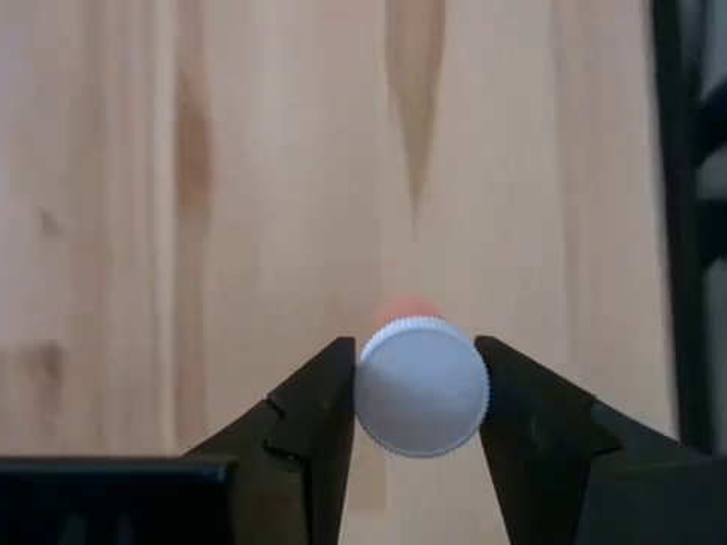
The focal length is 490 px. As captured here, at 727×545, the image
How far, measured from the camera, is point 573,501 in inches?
2.49

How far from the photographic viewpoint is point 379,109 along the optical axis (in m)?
0.23

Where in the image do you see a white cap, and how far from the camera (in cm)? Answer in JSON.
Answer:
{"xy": [417, 385], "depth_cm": 9.2}

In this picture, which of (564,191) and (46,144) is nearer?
(46,144)

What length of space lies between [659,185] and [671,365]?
3.49 inches

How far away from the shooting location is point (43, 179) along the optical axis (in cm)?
20.6

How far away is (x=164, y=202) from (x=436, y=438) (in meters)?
0.17

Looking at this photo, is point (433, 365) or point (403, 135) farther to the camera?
point (403, 135)

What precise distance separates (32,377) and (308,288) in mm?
116

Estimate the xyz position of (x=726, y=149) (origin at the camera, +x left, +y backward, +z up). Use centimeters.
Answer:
(-18.8, -24.7, 6.4)

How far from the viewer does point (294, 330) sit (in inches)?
8.39

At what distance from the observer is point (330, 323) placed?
215 millimetres

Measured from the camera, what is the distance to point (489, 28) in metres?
0.23

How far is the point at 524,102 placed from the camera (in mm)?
233

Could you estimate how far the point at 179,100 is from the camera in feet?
0.70

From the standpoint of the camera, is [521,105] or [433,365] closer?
[433,365]

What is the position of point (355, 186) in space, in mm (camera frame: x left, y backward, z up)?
(4, -221, 38)

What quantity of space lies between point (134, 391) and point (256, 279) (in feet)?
0.22
